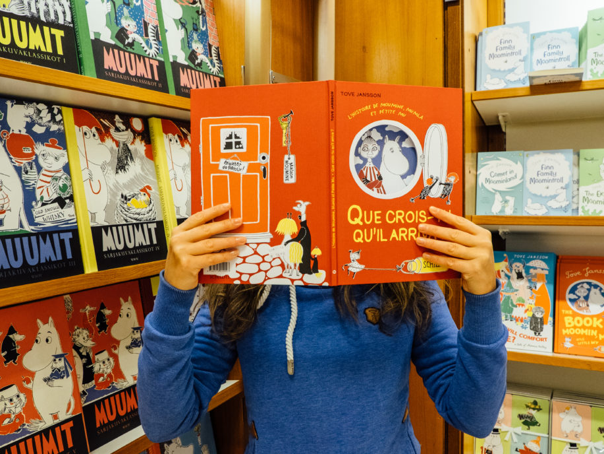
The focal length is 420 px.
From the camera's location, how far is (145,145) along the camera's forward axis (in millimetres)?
1061

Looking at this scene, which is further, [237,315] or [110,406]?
[110,406]

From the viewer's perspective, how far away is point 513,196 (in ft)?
4.37

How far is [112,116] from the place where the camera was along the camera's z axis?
1.00 meters

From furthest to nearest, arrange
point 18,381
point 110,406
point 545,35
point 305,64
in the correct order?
point 305,64 → point 545,35 → point 110,406 → point 18,381

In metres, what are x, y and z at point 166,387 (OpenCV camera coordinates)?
(-0.23, 0.28, 0.72)

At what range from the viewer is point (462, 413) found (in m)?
0.80

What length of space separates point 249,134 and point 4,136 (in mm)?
487

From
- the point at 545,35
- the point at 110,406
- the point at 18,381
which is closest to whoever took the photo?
the point at 18,381

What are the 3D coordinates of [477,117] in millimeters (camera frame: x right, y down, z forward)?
(593, -371, 1444)

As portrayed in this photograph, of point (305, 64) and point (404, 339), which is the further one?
point (305, 64)

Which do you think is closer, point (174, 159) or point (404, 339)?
point (404, 339)

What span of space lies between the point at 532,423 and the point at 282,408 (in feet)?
3.39

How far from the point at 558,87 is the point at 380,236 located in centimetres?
90

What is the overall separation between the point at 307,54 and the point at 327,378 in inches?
49.5

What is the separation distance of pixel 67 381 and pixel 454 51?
1.39m

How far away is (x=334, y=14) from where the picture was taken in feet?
5.02

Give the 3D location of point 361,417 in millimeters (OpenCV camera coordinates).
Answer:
(114, 367, 818)

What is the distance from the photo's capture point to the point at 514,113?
1.48 meters

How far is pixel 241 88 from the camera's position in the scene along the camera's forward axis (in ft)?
2.22

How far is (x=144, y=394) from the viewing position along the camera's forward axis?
740 millimetres

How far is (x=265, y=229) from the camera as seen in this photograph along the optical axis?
679 millimetres

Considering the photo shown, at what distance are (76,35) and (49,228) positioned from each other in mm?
411
